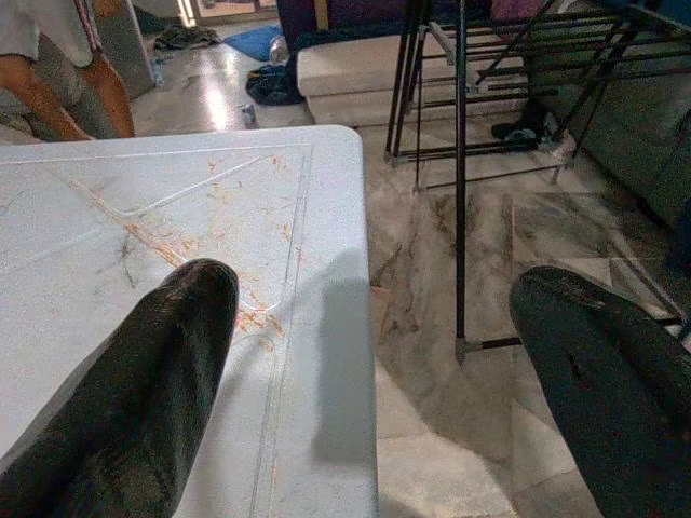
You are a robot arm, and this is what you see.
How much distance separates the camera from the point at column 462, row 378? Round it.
It's roughly 94 centimeters from the lens.

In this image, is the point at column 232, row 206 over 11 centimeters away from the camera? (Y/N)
Y

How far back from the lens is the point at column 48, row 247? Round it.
Estimated at 21 centimeters.

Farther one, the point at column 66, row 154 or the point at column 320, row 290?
The point at column 66, row 154 lies farther out.

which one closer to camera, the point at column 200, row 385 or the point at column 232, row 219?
The point at column 200, row 385, it seems.

